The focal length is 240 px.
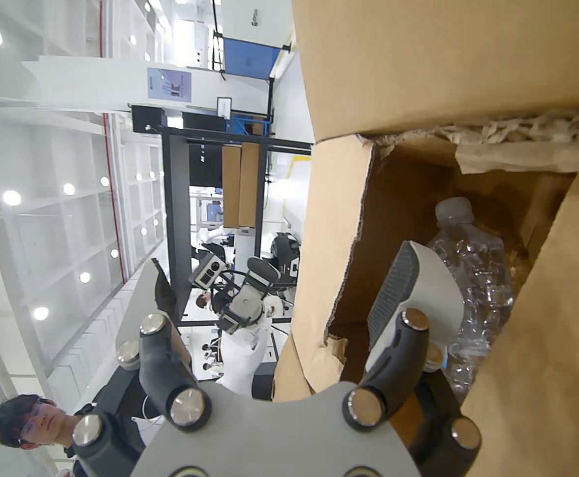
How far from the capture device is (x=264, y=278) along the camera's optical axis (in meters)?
0.40

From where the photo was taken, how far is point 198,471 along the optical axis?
5.1 cm

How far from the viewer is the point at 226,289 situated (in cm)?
44.3

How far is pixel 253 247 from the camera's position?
2.988 ft

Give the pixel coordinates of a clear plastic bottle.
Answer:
(475, 266)

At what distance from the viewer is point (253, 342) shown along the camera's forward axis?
0.54 meters

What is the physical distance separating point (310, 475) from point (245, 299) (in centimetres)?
37.2

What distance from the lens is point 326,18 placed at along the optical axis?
0.488 feet

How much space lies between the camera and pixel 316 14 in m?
0.16

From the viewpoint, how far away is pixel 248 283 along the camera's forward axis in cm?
41.6

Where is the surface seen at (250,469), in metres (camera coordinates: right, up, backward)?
(-0.009, -0.051, -0.051)

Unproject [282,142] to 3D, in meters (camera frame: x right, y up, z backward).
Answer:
(-0.029, 0.310, -0.780)
